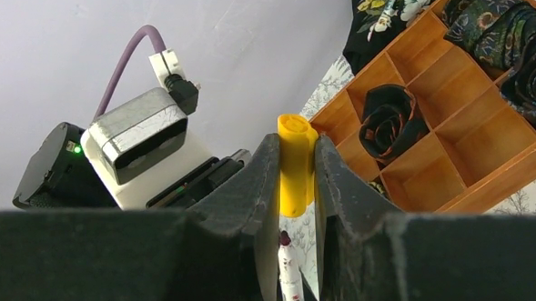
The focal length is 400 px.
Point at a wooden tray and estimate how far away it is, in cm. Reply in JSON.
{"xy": [480, 155], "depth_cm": 44.4}
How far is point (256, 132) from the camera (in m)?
0.807
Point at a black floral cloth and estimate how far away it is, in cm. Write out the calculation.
Location: (392, 130)
Edge pixels: (360, 142), (415, 99)
Apparent size = sqrt((415 - 360)**2 + (142 - 99)**2) = 70 px
Real size ~ 9.1 cm
Depth = focal length * real size / apparent size = 400 * 9.1 / 70 = 52.0 cm
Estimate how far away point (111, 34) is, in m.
0.629
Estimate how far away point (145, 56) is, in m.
0.662
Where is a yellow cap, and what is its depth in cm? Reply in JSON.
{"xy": [298, 136], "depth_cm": 13.9}
